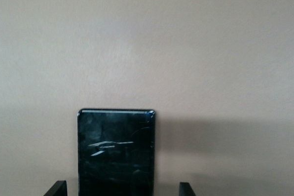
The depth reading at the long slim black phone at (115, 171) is 0.18 meters.
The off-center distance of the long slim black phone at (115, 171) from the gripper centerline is 0.01 meters to the left.
